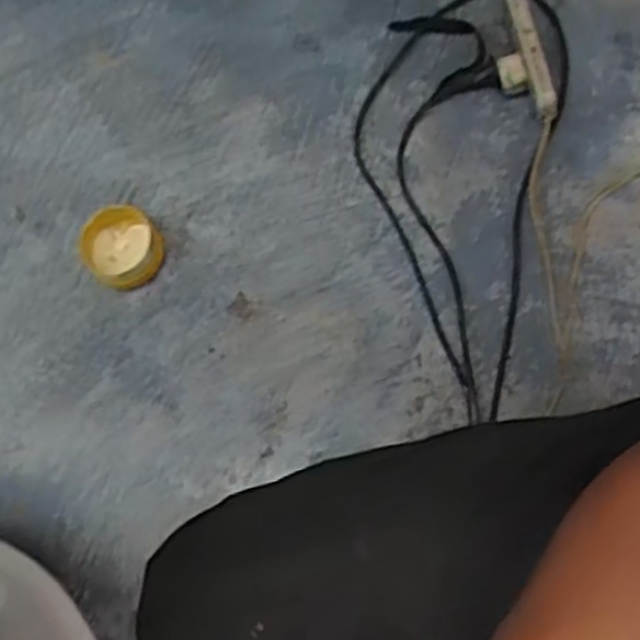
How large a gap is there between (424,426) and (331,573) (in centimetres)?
33.4

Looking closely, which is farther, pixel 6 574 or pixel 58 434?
pixel 58 434

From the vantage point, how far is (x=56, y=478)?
912 mm

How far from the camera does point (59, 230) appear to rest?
0.999 m

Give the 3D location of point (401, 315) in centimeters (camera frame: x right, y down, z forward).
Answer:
(8.9, -0.5, 91.6)

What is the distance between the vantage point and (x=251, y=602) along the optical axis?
579mm

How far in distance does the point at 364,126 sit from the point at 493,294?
0.249 meters

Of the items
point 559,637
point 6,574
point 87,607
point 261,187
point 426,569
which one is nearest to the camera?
point 559,637

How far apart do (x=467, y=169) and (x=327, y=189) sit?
16.0 cm

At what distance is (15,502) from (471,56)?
0.710 m

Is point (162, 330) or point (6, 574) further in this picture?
point (162, 330)

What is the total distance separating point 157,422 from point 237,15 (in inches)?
20.04

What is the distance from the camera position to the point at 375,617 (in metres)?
0.552

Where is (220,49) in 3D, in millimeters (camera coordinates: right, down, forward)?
(-121, -330, 1046)

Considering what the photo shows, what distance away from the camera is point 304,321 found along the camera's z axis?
932mm

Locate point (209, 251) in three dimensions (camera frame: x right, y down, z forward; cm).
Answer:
(-12.5, -7.8, 96.7)

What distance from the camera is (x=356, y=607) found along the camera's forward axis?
1.829 ft

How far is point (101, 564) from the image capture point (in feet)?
2.897

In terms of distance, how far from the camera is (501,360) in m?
0.900

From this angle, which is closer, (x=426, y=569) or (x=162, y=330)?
(x=426, y=569)

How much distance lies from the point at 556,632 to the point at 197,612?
11.77 inches

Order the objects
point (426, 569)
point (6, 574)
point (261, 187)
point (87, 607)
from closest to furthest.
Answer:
point (426, 569) → point (6, 574) → point (87, 607) → point (261, 187)

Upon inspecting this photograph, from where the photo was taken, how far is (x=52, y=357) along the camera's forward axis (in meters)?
0.947
